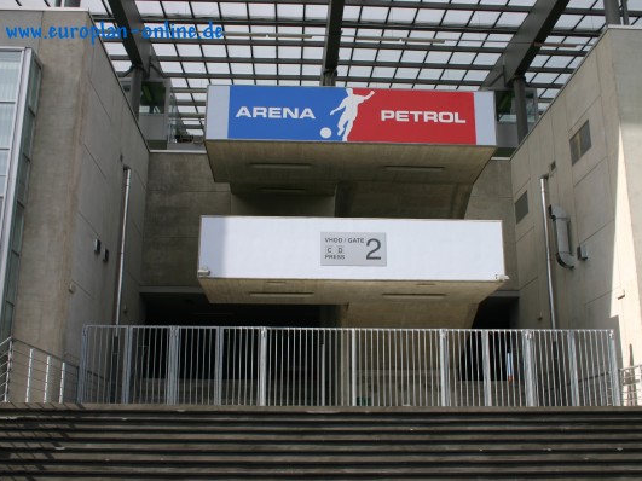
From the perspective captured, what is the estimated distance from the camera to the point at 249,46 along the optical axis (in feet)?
106

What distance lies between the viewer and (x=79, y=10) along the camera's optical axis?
17.7m

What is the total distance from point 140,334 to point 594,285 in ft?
46.7

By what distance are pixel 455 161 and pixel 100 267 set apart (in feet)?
31.5

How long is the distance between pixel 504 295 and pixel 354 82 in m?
14.3

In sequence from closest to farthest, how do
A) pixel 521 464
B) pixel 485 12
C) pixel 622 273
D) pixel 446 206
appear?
pixel 521 464
pixel 622 273
pixel 446 206
pixel 485 12

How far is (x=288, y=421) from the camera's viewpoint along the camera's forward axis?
13.3 m

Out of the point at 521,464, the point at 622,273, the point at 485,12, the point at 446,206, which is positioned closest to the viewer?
the point at 521,464

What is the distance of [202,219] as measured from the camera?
18.9 m

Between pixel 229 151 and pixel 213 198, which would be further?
pixel 213 198

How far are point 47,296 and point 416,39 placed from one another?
1679 centimetres

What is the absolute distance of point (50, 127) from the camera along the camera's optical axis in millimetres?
17169

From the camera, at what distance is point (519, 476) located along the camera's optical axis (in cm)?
1193

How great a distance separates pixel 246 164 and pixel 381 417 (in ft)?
32.5

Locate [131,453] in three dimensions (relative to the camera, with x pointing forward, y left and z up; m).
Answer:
(12.29, 2.95, -3.32)

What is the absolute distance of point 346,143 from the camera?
65.3 feet

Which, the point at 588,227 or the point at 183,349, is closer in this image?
the point at 588,227

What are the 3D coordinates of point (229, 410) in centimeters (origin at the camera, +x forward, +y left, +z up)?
(1343, 156, -289)

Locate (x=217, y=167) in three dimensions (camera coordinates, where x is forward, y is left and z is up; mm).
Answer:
(21608, 2848, 2004)

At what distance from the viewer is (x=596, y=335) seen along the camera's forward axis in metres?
18.4

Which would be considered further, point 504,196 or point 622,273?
point 504,196

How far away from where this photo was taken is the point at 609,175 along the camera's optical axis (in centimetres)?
1885

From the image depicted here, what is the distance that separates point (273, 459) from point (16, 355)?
6256 mm
